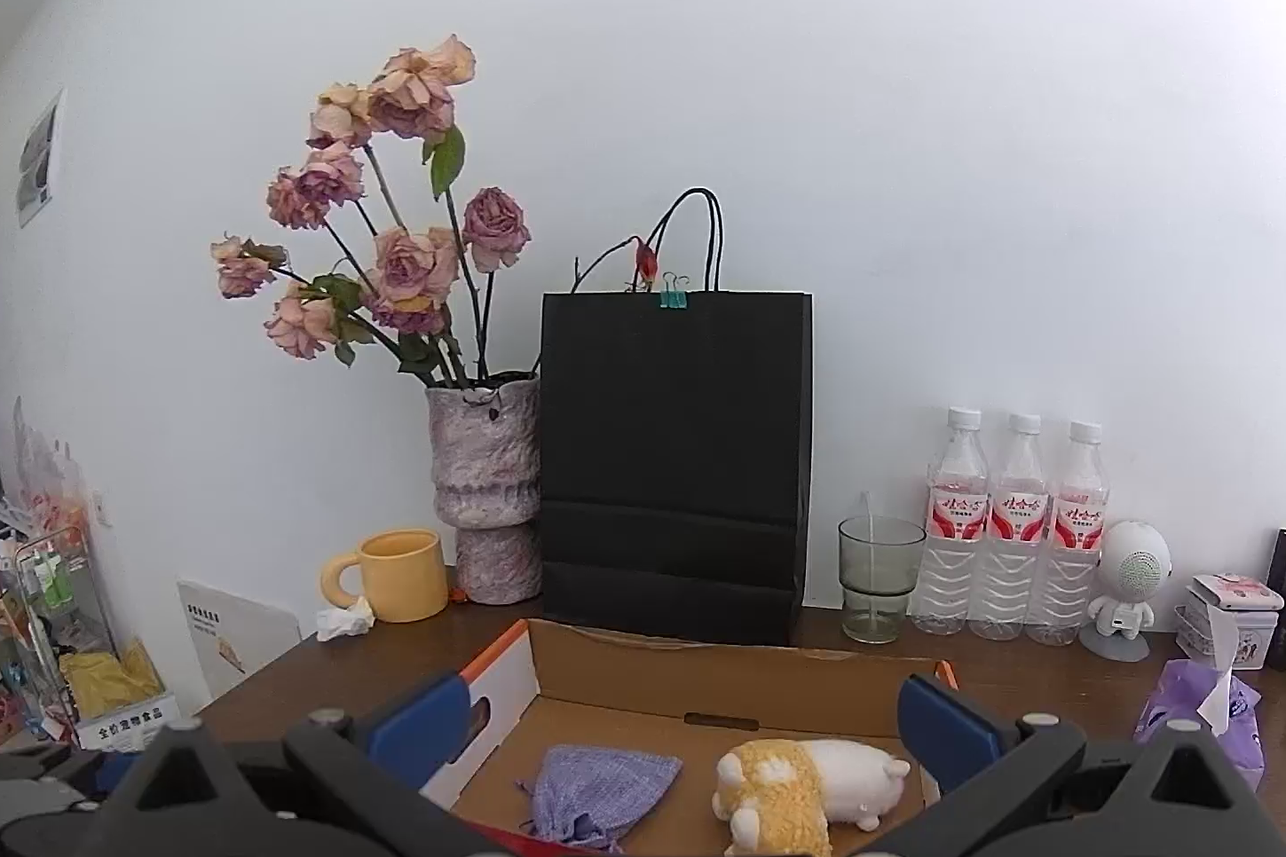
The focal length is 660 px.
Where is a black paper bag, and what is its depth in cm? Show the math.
Location: (676, 420)
Edges: (542, 462), (809, 468)
Size in the image = √((809 − 542)² + (468 − 462)²) = 267 px
True size ≈ 25.6 cm
Depth = focal length × true size / size in the image = 660 × 25.6 / 267 = 63.3 cm
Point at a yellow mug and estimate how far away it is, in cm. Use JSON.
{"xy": [400, 563], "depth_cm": 64.7}
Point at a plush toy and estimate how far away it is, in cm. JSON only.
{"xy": [780, 791], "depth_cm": 34.7}
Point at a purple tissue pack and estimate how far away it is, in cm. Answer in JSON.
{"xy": [1184, 684], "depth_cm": 38.8}
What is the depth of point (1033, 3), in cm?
45.4
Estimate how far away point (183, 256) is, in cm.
85.1
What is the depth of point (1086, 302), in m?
0.54
